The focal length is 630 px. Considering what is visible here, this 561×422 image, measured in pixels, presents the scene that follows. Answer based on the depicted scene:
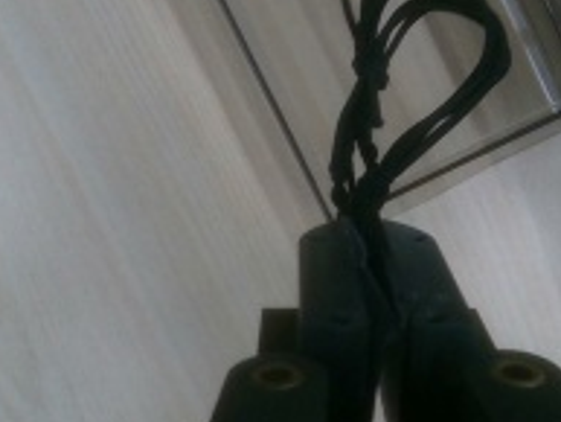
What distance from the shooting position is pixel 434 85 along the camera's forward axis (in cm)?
20.0

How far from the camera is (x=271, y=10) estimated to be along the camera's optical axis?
7.87 inches

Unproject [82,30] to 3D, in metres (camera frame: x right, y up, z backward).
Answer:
(-0.063, 0.057, -0.205)

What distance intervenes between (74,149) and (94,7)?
46 mm

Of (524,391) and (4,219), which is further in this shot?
(4,219)

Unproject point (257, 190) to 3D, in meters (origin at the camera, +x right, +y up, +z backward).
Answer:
(-0.007, 0.006, -0.206)

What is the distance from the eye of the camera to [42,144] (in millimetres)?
210

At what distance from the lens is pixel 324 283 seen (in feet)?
0.288

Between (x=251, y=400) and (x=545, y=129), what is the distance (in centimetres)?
16.4

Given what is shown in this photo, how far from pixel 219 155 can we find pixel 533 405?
0.154 m

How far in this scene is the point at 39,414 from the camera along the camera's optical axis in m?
0.218

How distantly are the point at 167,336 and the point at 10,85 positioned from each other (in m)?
0.096

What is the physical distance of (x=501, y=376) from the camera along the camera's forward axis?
6.9 centimetres

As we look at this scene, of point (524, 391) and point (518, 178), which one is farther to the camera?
point (518, 178)

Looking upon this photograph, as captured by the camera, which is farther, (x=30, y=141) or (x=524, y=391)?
(x=30, y=141)

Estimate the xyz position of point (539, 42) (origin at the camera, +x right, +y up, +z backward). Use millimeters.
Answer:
(81, 53, -195)

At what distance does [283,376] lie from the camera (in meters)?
0.072

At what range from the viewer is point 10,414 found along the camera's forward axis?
0.219 metres

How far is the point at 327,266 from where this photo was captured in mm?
93

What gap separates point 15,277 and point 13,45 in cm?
7.6
